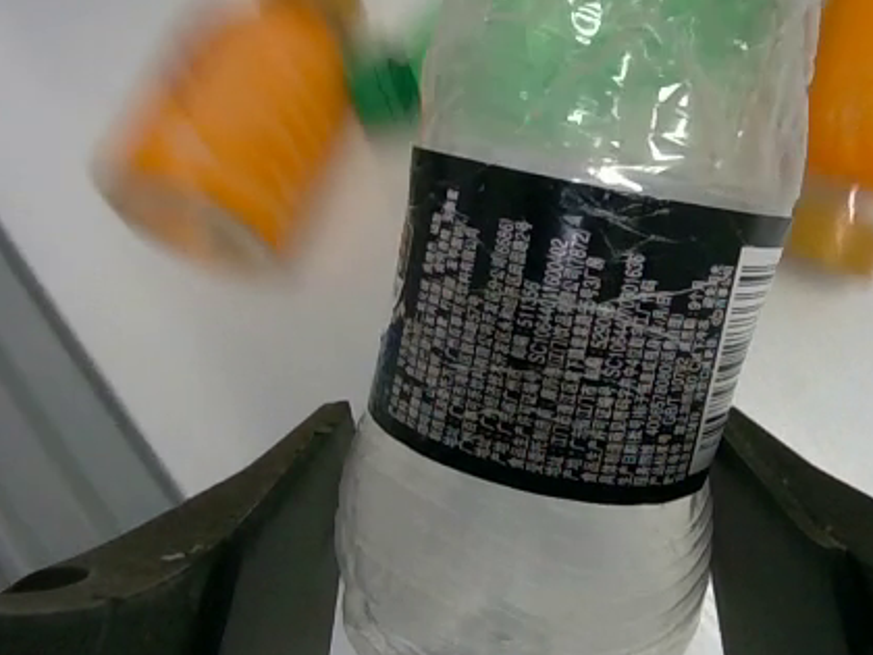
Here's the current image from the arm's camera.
1. Is a small leftward camera yaw a good way to centre the orange bottle seen at 215,165?
yes
2. If this photo were printed on thin paper and viewed from the back against a light, which side would the orange bottle seen at 215,165 be on, right or left?
right
3. To measure how far the yellow cap seen at 842,219 is from the gripper, holding the tape's zero end at the gripper, which way would the tape run as seen from the camera, left or right?
right
4. Turning the photo 90 degrees so its left edge becomes the bottom, would the yellow cap seen at 842,219 be above or below the gripper?
above
